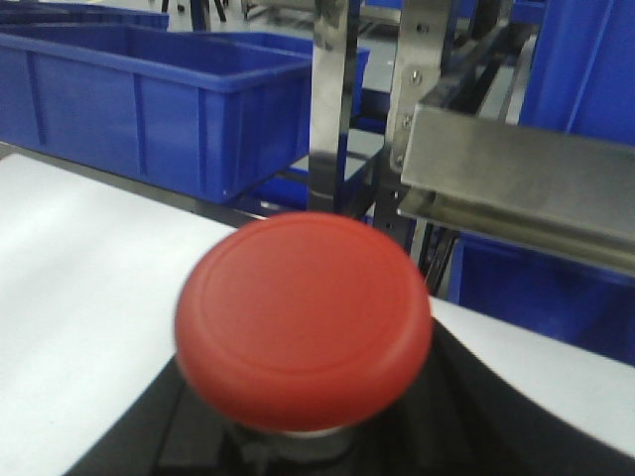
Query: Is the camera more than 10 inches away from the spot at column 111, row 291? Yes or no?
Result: Yes
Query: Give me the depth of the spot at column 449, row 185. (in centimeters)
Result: Around 43.0 centimeters
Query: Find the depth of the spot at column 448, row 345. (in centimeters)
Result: Around 9.6 centimeters
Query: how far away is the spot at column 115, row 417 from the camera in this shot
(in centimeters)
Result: Around 35.6 centimeters
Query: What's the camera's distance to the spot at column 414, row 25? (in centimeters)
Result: Around 49.7 centimeters
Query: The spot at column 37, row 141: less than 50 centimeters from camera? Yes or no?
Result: No
